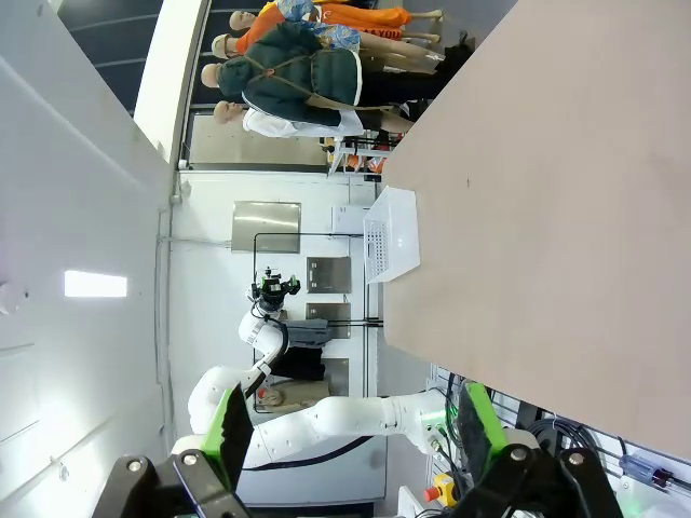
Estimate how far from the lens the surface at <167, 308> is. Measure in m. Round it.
Estimated at 3.83 metres.
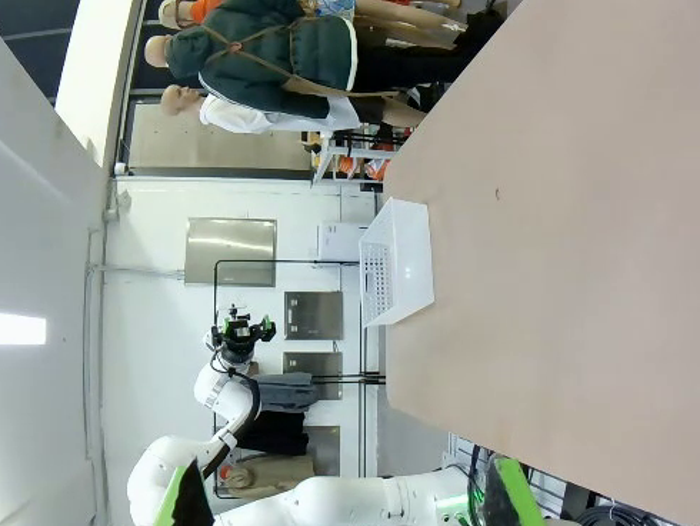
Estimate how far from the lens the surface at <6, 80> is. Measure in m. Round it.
Estimated at 1.99 metres.
